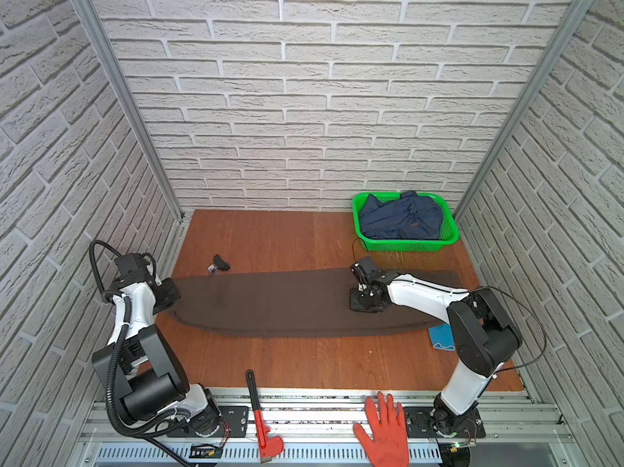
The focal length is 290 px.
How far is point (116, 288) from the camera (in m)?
0.588
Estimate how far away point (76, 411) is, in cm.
71.4
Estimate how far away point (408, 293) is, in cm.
63.3
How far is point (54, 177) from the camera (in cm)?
63.3
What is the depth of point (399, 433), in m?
0.739
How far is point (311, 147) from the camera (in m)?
1.049
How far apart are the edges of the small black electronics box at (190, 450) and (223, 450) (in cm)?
9.3
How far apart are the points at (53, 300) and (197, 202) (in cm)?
67.4
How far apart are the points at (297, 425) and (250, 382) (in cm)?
16.5
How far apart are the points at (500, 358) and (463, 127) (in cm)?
80.4
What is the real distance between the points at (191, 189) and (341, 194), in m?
0.614
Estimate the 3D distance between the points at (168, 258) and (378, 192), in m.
0.871
